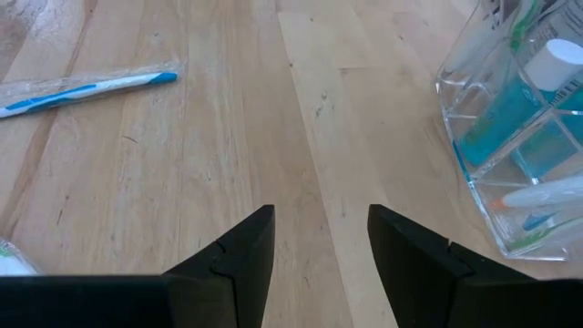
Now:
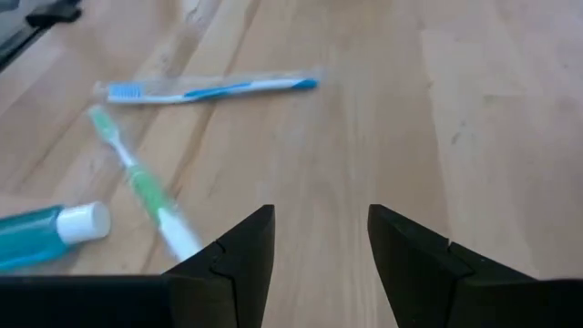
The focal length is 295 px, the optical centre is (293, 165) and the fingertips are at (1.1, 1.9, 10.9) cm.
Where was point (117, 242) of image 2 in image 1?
out of view
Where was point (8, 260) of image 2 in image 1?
out of view
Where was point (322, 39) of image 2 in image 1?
[178, 28]
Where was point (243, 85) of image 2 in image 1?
[88, 87]
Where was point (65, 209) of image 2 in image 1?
out of view
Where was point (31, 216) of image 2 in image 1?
out of view
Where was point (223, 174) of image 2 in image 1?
[74, 191]
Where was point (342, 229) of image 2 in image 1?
[218, 222]
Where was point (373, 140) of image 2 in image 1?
[241, 127]
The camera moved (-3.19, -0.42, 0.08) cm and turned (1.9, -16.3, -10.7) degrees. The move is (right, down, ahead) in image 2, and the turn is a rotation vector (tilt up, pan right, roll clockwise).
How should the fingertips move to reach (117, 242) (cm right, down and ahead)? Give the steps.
Same point in image 1: out of view, so can't triangulate
Depth by eye ≈ 18.6 cm
Right of the camera = (x - centre x) * depth / focal length = (117 - 293) * 18.6 / 295 = -11.1 cm
Down from the camera = (y - centre y) * depth / focal length = (242 - 165) * 18.6 / 295 = 4.9 cm
Offset = (right, down, depth) - fingertips = (-11.1, 4.9, 18.6) - (1.1, 1.9, 10.9) = (-12.2, 3.0, 7.7) cm
If I closed now, would that point be between the fingertips? no
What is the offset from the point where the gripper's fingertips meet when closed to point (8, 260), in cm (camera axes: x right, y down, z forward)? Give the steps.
Same point in image 1: out of view, so can't triangulate
Depth by eye ≈ 17.0 cm
Right of the camera ≈ -16.6 cm
Down from the camera ≈ 5.5 cm
Offset = (right, down, depth) - fingertips = (-16.6, 5.5, 17.0) - (1.1, 1.9, 10.9) = (-17.7, 3.6, 6.1) cm
If I closed now, would that point be between the fingertips? no
